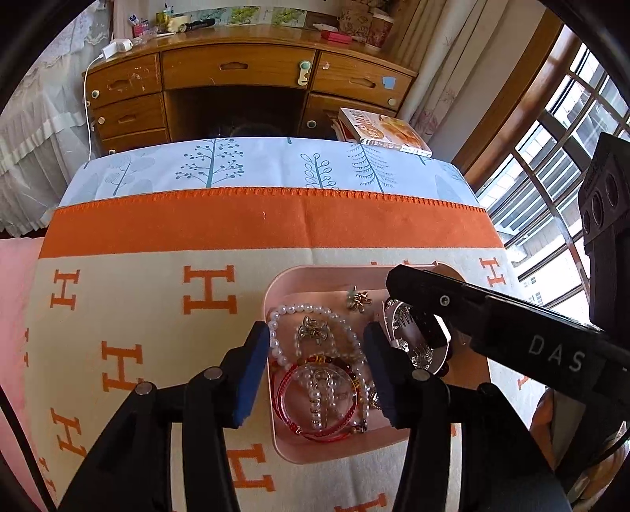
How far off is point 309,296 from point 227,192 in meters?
0.142

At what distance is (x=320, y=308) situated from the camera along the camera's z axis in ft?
0.637

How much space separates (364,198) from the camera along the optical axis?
27.3cm

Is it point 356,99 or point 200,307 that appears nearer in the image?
point 200,307

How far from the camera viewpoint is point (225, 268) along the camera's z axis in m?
0.201

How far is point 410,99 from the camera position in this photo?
2.173 ft

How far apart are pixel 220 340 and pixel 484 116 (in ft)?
2.873

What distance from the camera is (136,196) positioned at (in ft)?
0.698

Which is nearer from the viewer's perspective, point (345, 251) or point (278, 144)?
point (345, 251)

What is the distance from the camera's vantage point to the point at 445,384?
6.7cm

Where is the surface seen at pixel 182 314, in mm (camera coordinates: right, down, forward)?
(-107, 38, 174)

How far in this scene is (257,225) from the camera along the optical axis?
22.7 cm

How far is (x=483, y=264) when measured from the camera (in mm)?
274

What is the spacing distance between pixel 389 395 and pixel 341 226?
0.643 feet

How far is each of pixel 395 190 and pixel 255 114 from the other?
84.7 cm

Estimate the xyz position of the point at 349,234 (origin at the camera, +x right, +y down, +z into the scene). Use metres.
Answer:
(0.037, -0.033, 0.245)

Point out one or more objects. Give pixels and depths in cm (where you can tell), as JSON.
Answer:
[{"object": "silver clip", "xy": [310, 329], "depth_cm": 18.5}, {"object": "book", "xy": [386, 130], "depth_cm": 57.8}, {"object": "pearl bracelet", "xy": [283, 311]}, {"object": "tree-print cloth", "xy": [236, 166], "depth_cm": 26.1}, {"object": "wooden desk", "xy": [236, 75], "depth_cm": 55.6}, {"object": "pink tray", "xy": [275, 292]}]

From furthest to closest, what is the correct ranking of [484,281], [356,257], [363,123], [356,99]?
[356,99] → [363,123] → [484,281] → [356,257]
